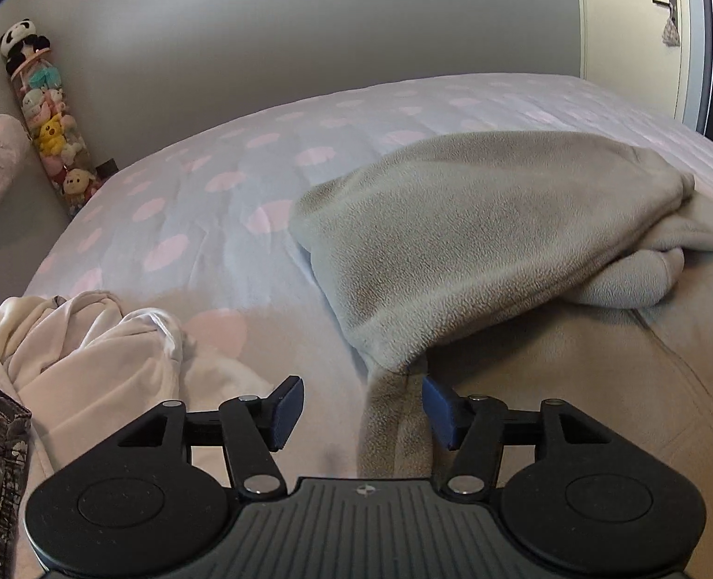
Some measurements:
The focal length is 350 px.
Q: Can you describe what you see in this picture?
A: A black two-fingered gripper is over a bed with a polka-dot sheet, where a beige fleece garment is bunched up with part of it raised, with pale fabric to the left and a clear tube of plush toys in the background.
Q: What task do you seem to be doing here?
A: I seem to be handling or folding a fleece garment on a bed.
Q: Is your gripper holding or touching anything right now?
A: It seems to have a piece of the beige fleece fabric between its fingers.
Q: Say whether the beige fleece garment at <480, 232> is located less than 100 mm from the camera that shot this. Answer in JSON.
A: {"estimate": false}
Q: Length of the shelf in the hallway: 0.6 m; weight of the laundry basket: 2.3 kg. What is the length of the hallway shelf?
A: 0.6 m
